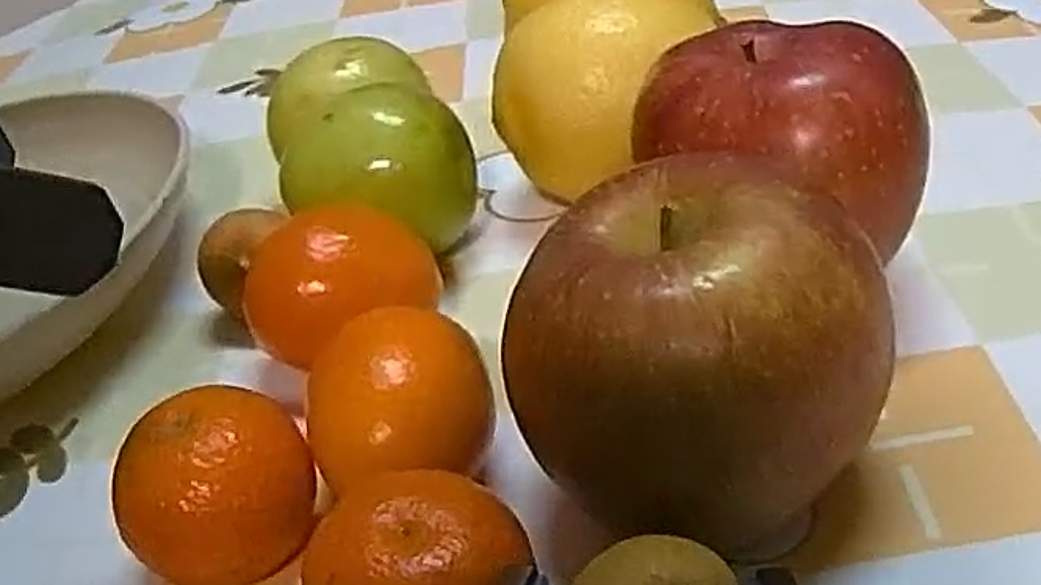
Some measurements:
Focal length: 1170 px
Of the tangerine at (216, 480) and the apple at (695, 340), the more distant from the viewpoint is the tangerine.
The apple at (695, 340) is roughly 60 millimeters across.
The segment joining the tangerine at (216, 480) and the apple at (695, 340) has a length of 89 millimeters.
